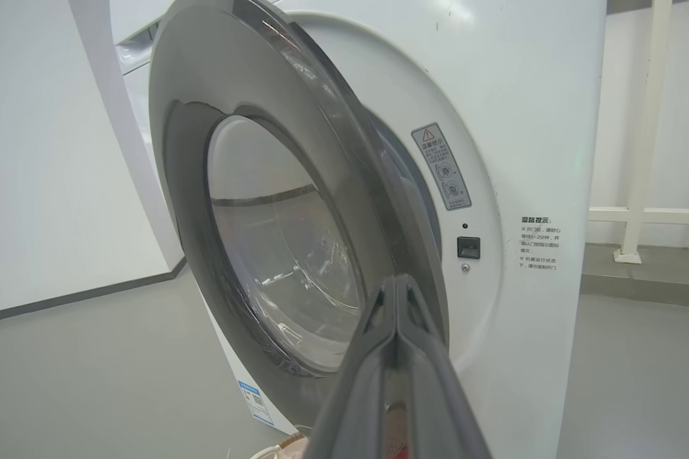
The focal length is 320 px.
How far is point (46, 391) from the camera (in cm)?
99.3
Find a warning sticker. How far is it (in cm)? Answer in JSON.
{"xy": [428, 137], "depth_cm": 30.5}
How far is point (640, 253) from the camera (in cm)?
115.9
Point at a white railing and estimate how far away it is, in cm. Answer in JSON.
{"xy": [635, 214], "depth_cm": 105.4}
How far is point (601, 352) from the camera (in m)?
0.83
